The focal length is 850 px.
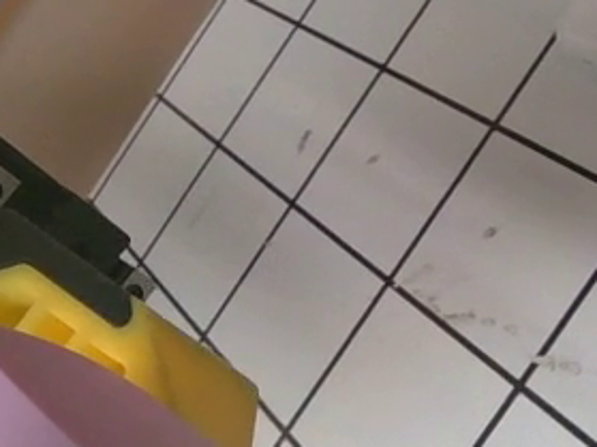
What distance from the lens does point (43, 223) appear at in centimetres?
18.3

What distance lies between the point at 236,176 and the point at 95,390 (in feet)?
1.544

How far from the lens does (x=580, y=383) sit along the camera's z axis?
35.9cm

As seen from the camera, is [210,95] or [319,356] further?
[210,95]

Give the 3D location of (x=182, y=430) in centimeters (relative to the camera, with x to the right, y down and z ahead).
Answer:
(-1.5, 2.7, 11.3)

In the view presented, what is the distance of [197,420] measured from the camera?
0.139m

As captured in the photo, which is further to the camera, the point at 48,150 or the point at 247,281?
the point at 48,150

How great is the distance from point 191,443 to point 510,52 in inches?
15.22

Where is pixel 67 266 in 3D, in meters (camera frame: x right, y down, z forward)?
(-0.040, 0.007, 0.151)

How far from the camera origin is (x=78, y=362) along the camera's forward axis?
0.110 m

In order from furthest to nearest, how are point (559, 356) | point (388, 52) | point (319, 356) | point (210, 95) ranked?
point (210, 95) → point (388, 52) → point (319, 356) → point (559, 356)

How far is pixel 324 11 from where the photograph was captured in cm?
57.6

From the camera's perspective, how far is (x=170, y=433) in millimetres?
109

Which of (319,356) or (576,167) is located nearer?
(576,167)

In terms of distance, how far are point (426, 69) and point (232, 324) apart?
0.632 ft

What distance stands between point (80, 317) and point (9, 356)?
47mm

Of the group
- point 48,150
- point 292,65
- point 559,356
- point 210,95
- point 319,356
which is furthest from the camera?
point 48,150

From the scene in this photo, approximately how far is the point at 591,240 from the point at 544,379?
0.222 feet

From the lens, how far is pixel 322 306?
47.7 cm

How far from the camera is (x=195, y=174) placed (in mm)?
604

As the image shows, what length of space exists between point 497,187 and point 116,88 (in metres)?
0.408

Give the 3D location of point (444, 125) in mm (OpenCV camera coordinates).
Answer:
(82, -55, 467)

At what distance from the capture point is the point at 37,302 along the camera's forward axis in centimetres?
15.0
